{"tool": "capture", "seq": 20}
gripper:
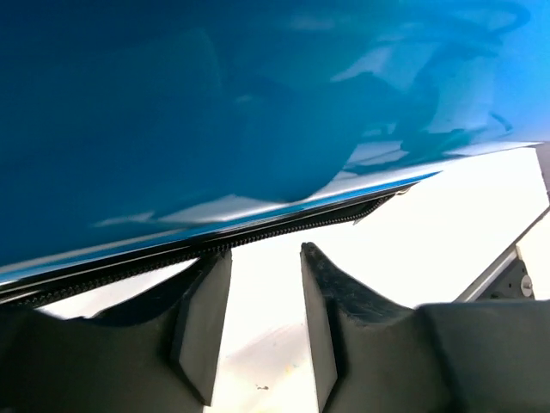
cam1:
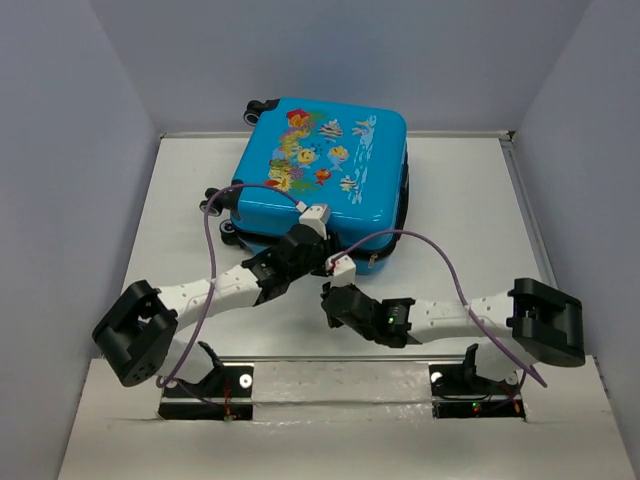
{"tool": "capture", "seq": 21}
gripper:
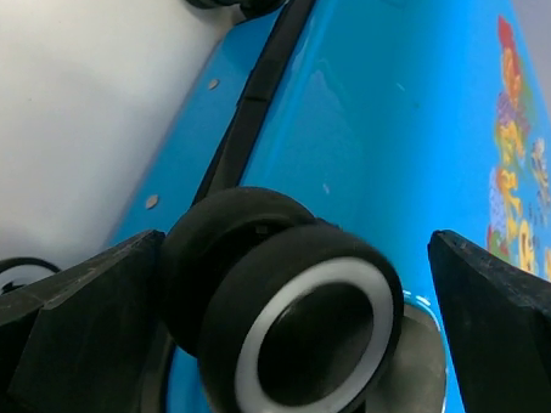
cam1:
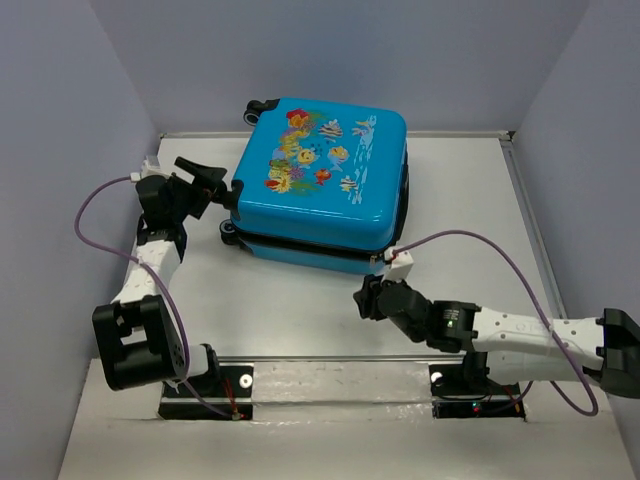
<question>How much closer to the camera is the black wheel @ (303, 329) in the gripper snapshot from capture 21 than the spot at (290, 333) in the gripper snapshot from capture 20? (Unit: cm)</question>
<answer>16.1</answer>
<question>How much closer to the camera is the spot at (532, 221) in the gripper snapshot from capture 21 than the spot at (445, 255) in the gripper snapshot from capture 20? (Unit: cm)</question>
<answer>6.7</answer>
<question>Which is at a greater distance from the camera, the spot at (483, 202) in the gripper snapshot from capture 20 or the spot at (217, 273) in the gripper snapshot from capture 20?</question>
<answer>spot at (483, 202) in the gripper snapshot from capture 20</answer>
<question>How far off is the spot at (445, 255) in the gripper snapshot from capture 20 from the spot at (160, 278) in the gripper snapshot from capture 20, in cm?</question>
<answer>31.5</answer>
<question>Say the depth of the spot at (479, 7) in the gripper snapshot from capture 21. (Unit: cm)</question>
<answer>27.3</answer>
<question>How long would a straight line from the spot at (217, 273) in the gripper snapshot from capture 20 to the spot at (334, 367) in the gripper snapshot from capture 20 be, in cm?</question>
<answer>6.7</answer>
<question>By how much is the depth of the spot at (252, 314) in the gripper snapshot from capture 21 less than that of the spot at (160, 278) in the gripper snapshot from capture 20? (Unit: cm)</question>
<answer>11.8</answer>
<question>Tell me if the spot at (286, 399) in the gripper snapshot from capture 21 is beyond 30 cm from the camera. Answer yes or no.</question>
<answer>no</answer>
